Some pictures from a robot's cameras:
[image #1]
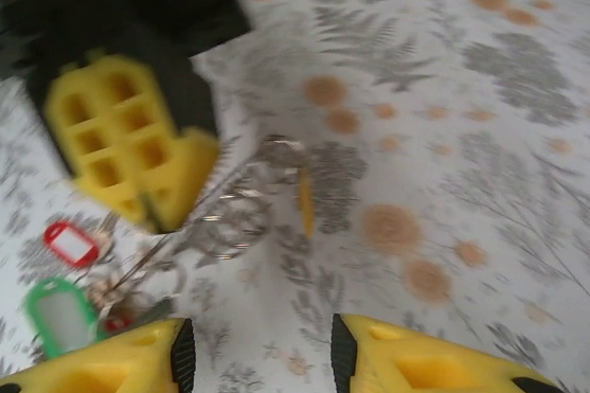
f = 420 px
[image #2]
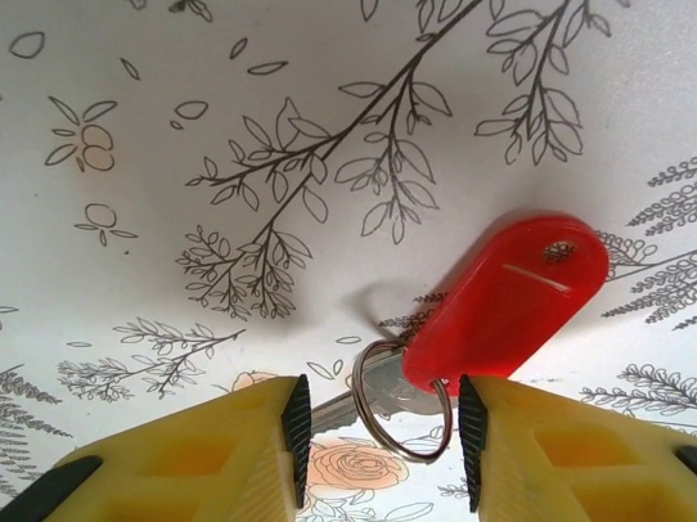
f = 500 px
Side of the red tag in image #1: left.
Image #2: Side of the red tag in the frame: right.
